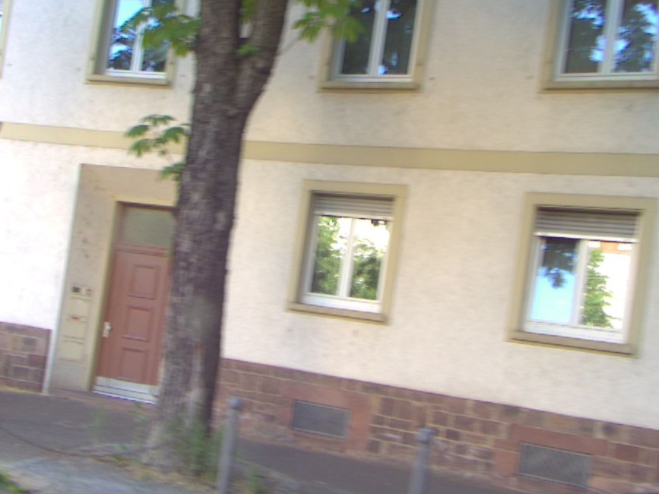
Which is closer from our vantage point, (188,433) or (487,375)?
(188,433)

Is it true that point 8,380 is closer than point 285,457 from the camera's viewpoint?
No

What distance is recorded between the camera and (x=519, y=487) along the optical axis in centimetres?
898

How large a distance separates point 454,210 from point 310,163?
2137mm

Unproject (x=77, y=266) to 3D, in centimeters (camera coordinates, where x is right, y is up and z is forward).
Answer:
(-395, -29, 1156)

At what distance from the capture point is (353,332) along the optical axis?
1009cm

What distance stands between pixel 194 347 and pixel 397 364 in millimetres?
3736

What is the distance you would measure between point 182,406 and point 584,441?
4858 millimetres

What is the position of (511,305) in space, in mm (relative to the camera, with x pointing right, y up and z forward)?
(2258, -704, 9466)

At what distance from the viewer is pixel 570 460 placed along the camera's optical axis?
8.92m

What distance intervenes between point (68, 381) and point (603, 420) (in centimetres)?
772

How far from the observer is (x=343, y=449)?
9.78 metres

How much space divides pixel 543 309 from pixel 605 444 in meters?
1.85

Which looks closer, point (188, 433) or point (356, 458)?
point (188, 433)

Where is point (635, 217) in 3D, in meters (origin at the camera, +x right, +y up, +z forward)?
(3.62, 0.31, 9.27)

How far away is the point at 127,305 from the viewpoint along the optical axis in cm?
1189

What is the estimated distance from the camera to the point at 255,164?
10934mm

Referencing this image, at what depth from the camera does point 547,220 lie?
965 centimetres

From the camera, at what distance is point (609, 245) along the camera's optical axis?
32.0 feet

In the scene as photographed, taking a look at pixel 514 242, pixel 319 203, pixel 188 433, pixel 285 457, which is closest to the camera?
pixel 188 433

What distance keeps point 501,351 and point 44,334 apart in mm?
6759

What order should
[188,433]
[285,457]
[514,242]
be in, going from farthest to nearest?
1. [514,242]
2. [285,457]
3. [188,433]

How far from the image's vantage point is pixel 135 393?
11.6 meters
